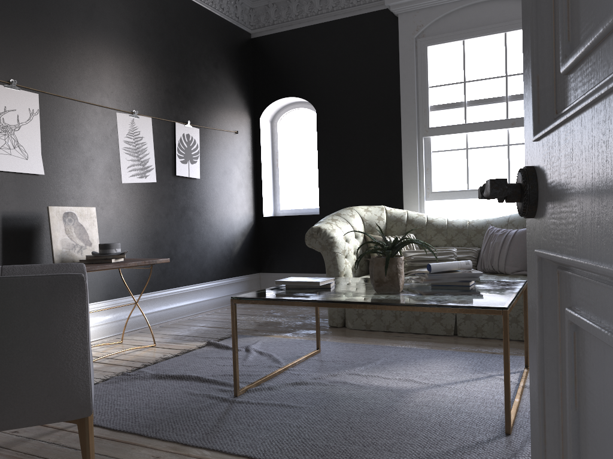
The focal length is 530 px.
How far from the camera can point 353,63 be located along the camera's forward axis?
6438 millimetres

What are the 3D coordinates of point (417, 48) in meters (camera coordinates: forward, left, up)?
(5.97, -1.25, 2.16)

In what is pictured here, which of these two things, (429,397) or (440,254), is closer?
(429,397)

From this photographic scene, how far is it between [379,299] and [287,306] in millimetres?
3659

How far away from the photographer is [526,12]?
0.81 m

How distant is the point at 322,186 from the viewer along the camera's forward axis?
6.69m

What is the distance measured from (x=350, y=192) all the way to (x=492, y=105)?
1889 millimetres

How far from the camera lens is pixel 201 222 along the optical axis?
606 centimetres

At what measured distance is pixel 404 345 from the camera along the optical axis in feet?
13.3

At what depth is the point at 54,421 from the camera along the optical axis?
194 centimetres

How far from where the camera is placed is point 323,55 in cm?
661

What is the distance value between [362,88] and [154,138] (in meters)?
2.56

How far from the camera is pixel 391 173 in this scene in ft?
20.6

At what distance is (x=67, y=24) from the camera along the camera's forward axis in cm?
449

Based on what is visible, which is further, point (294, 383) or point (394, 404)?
point (294, 383)

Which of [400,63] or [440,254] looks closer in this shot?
[440,254]

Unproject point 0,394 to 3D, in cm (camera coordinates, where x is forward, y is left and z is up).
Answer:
(187, 108, -55)

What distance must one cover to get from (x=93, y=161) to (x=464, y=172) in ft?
12.5

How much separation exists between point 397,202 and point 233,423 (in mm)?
4186

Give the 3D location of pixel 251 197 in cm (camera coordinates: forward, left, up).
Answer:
(701, 72, 56)

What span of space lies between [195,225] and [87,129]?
5.50 feet

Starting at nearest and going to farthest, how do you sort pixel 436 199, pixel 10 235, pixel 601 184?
pixel 601 184 → pixel 10 235 → pixel 436 199

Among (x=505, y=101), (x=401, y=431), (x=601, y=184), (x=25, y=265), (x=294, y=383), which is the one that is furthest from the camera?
(x=505, y=101)
